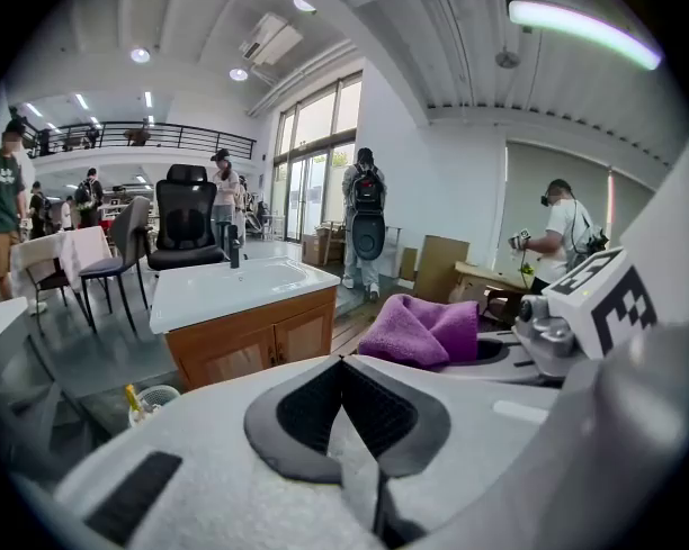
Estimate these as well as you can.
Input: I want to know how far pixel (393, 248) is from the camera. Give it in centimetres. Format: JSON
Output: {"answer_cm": 242.8}
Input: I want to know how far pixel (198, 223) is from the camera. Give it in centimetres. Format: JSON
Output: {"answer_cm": 111.7}
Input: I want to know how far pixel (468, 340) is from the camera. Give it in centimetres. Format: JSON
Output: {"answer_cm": 10.0}
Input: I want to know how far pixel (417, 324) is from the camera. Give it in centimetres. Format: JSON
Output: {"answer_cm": 11.1}
